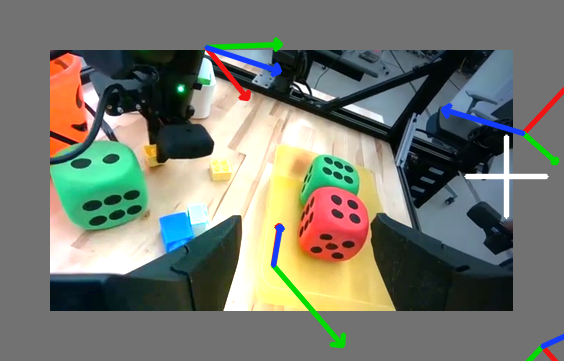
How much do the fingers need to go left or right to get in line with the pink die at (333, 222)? right: 53mm
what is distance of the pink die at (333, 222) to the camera around 303mm
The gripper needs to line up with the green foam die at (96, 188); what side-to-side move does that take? left: 209mm
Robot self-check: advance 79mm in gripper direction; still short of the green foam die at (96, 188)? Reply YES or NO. YES
